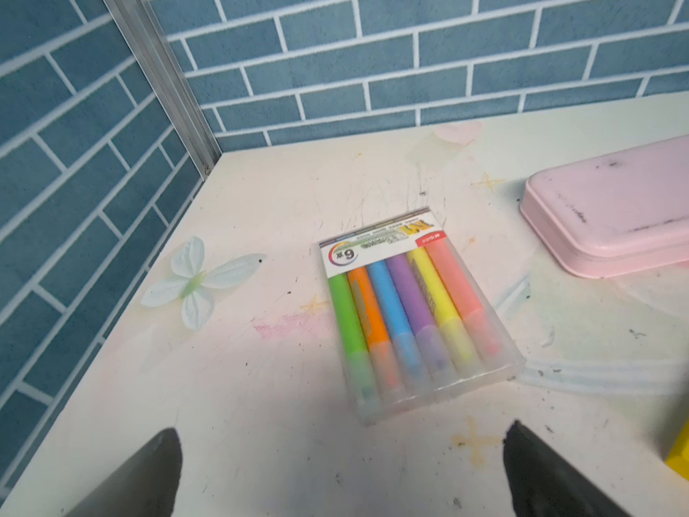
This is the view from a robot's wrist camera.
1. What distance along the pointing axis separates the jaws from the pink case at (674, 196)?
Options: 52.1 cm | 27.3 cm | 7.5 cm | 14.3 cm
14.3 cm
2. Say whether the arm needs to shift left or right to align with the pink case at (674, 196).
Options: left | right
right
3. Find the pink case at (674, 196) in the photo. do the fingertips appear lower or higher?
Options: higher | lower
lower
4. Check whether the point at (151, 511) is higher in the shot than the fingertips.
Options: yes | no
no
